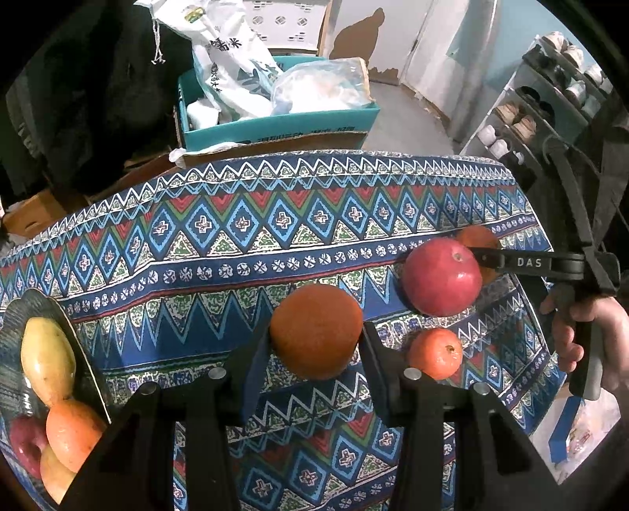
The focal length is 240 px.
Nearer to camera: the spot at pixel (255, 355), or the spot at pixel (310, 108)? the spot at pixel (255, 355)
What's the depth of the spot at pixel (388, 76) in this frame? 126.2 centimeters
Of the spot at pixel (405, 154) and the spot at pixel (150, 268), which has the smaller depth? the spot at pixel (150, 268)
